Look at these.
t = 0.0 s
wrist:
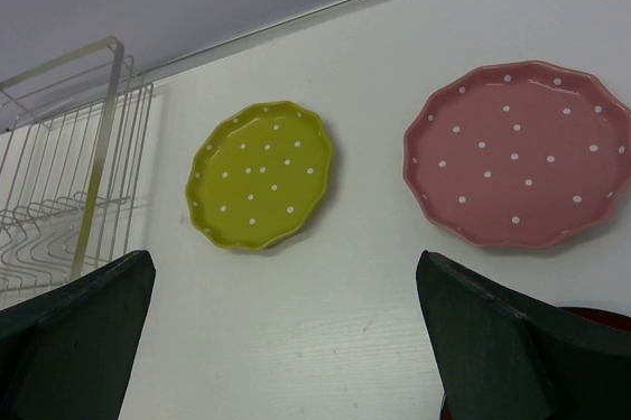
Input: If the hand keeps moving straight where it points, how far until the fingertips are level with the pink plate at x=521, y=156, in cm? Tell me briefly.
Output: 21.9 centimeters more.
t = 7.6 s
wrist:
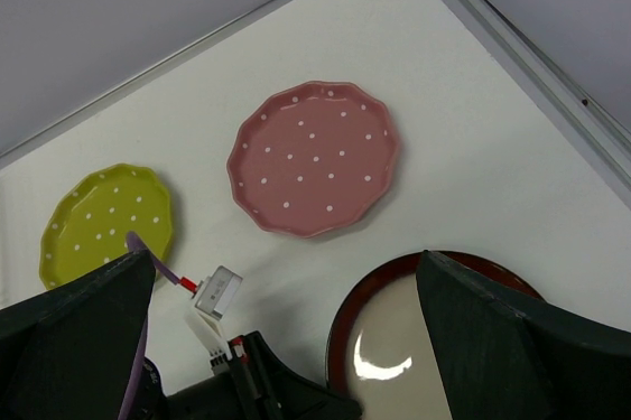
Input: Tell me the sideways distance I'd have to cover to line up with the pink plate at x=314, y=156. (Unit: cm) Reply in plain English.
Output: 3.5 centimeters right to line up with the pink plate at x=314, y=156.
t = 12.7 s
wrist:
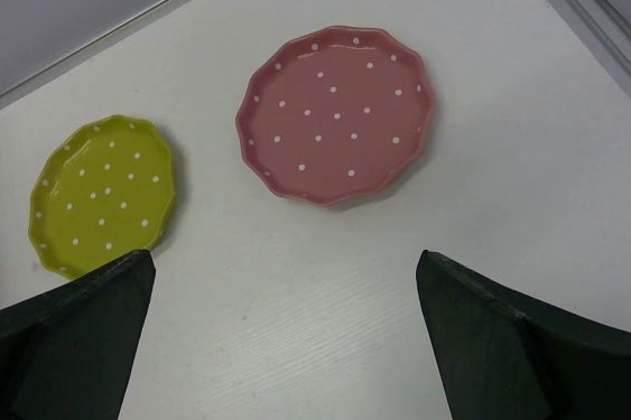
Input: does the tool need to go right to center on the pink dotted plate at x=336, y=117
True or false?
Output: true
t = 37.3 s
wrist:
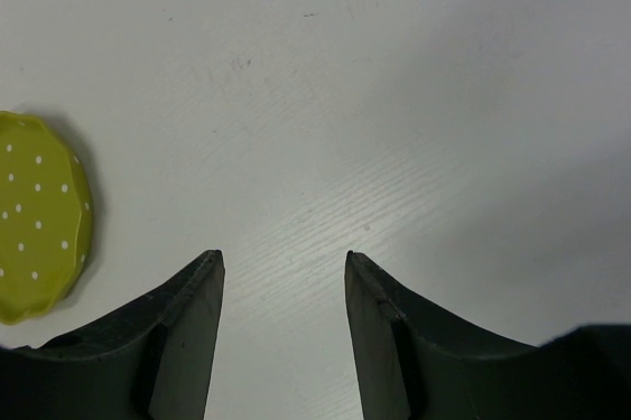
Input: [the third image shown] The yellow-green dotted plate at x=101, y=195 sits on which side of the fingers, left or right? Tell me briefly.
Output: Left!
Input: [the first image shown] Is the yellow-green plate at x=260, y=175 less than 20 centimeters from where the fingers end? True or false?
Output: false
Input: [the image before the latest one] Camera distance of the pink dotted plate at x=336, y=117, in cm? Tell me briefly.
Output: Approximately 44.1 centimeters.
